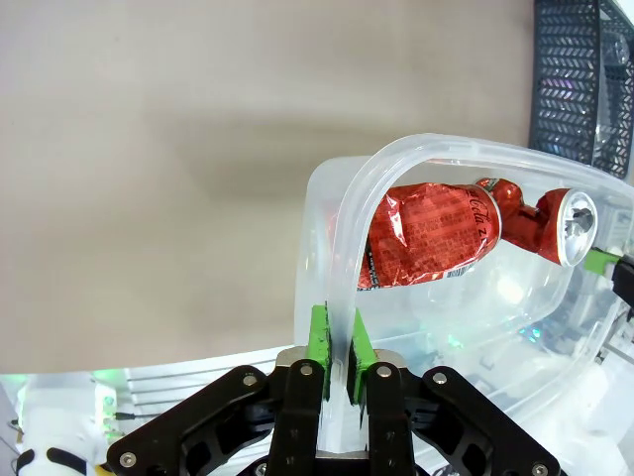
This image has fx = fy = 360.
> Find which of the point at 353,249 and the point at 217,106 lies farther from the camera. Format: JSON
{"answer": "point at 217,106"}
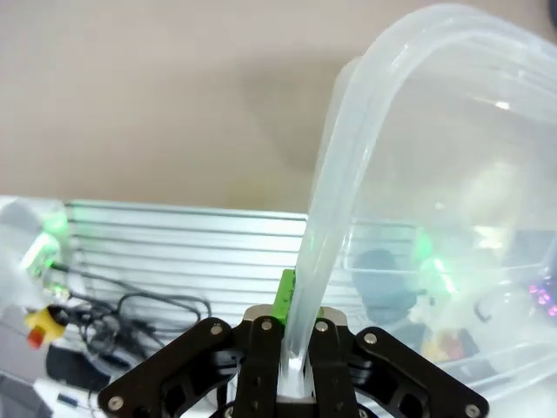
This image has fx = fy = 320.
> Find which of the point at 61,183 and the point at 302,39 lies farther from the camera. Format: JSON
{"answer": "point at 61,183"}
